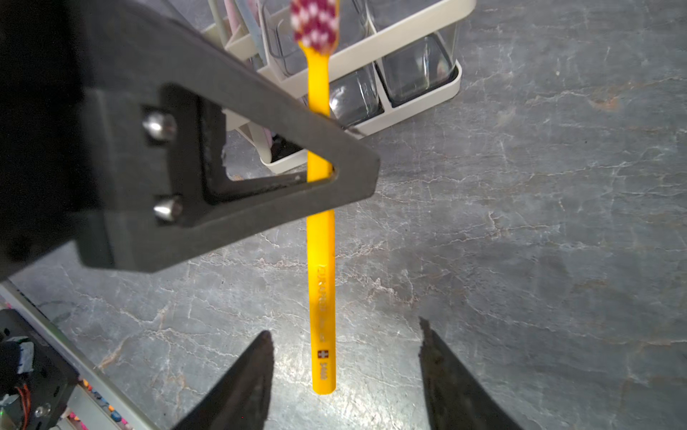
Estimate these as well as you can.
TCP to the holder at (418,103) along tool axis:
20.1 centimeters
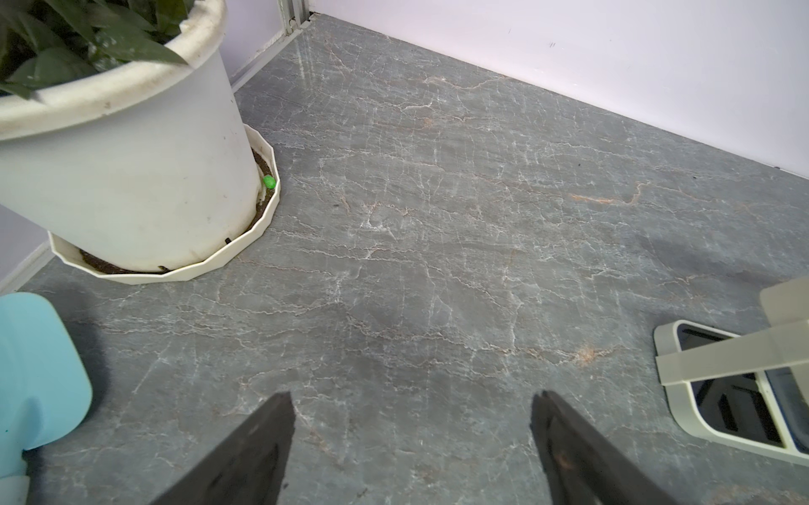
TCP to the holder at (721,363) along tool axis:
7.6 centimeters
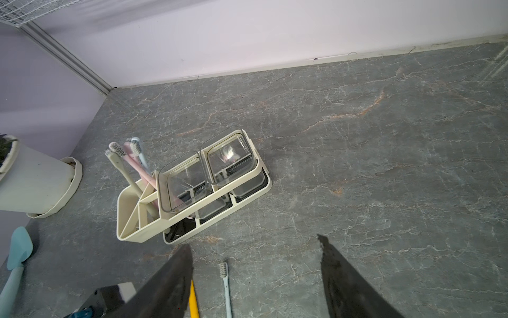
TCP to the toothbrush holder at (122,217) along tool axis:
13.9 centimeters
